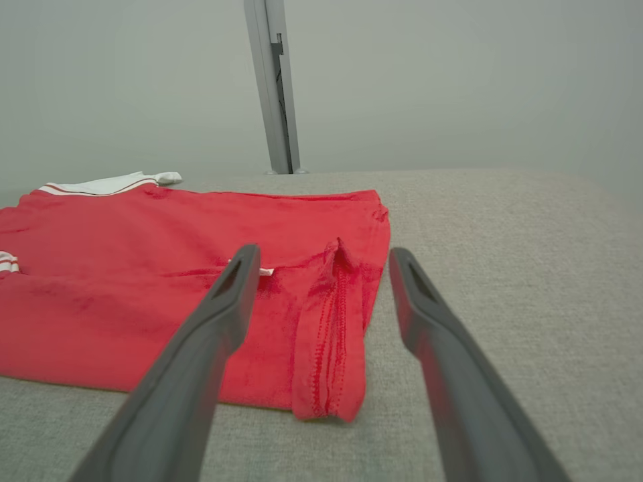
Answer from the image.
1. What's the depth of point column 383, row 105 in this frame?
62.7 centimeters
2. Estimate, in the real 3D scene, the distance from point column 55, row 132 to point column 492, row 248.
88.3 centimeters
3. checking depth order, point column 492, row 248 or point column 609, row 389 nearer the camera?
Point column 609, row 389
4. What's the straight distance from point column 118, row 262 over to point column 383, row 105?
53.8 centimeters
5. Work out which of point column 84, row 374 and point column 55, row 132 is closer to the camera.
Point column 84, row 374
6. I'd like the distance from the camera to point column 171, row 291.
22.7 centimeters
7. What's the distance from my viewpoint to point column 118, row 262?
27.0 centimeters
